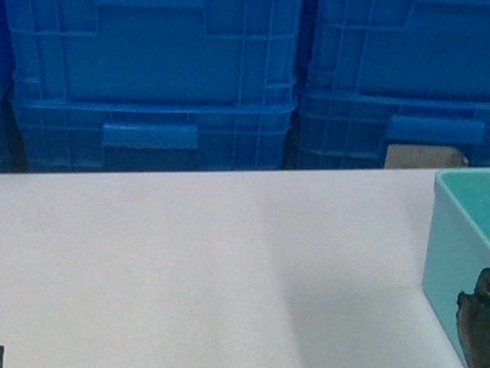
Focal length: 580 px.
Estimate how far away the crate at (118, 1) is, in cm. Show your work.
Actual size ≈ 29.1 cm
Opposite edges: (5, 0), (300, 3)
Size in pixels = √((300 − 5)² + (3 − 0)²) = 295 px
Distance from the camera = focal length × actual size ÷ size in pixels = 580 × 29.1 ÷ 295 = 57.2 cm
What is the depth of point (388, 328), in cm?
41.7
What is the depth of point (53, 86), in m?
0.614
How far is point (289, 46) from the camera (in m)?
0.592
